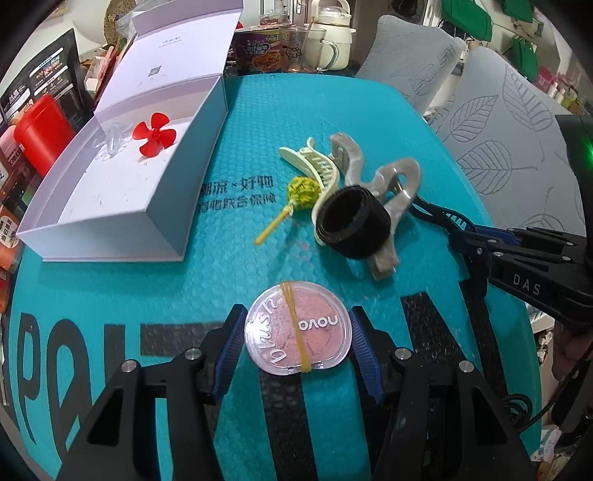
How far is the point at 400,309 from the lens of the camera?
14.1cm

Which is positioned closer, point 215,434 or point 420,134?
point 215,434

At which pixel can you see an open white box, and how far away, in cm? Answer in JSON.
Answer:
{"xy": [122, 196], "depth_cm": 18.0}

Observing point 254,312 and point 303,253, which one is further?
point 303,253

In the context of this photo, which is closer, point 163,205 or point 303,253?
point 163,205

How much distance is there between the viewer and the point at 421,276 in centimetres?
15.2

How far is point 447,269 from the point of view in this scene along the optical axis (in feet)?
0.508

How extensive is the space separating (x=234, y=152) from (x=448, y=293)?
0.233m

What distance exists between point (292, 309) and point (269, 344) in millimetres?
21

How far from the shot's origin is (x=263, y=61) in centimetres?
33.5

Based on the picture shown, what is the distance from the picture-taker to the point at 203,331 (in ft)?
0.424

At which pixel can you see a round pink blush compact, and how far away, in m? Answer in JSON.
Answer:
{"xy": [297, 332], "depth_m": 0.107}

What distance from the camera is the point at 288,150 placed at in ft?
0.616

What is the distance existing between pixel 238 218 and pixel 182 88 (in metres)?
0.212

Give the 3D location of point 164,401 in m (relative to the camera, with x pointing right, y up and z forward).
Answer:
(-0.084, -0.097, 0.104)

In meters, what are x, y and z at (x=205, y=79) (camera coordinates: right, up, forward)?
(-0.110, 0.210, 0.205)

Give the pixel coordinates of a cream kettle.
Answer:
(331, 36)

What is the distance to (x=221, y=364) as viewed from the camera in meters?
0.074

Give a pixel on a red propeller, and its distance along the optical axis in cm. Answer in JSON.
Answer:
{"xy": [151, 135], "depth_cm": 19.4}

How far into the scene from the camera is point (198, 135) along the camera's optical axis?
16.7 cm

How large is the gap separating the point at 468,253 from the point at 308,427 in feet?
0.539

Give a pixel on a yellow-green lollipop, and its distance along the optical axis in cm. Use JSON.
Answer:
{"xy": [301, 192], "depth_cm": 15.9}

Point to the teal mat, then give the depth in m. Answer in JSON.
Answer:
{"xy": [148, 296], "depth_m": 0.137}
